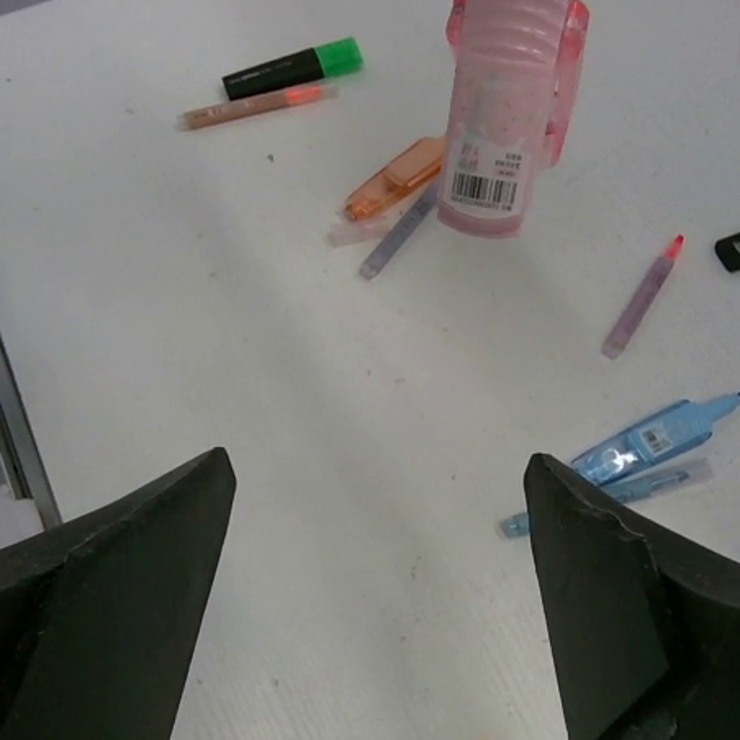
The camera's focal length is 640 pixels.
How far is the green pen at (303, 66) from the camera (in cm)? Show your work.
Real span: about 10.4 cm
Edge pixels: (225, 86), (360, 52)
Span in the image = sqrt((360 - 225)^2 + (86 - 52)^2) = 139 px
Depth = focal length * real span / span in the image = 640 * 10.4 / 139 = 47.9 cm
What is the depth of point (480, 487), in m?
0.36
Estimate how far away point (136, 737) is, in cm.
9.8
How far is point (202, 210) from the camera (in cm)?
43.8
